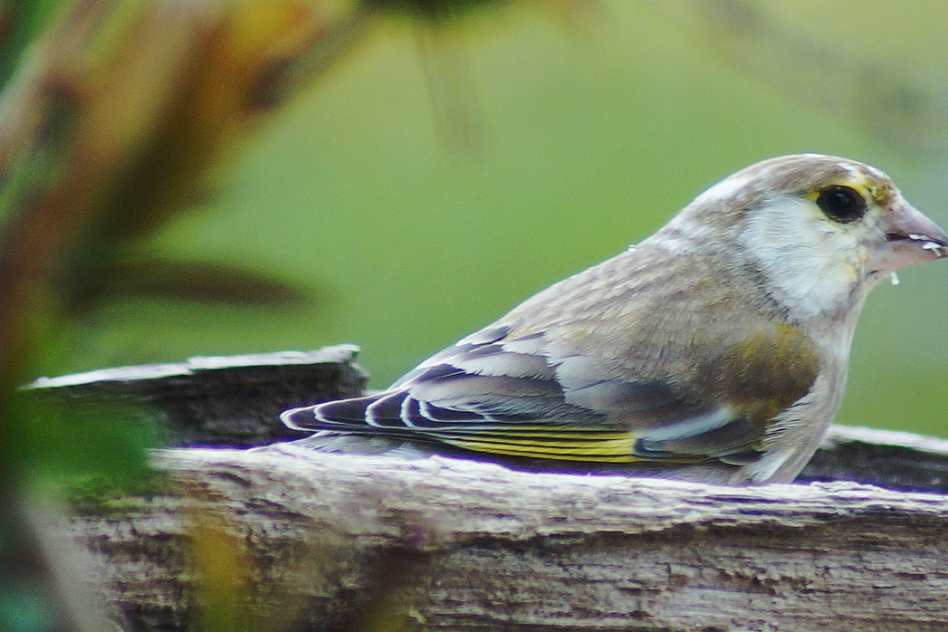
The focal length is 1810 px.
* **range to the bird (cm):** 33.4
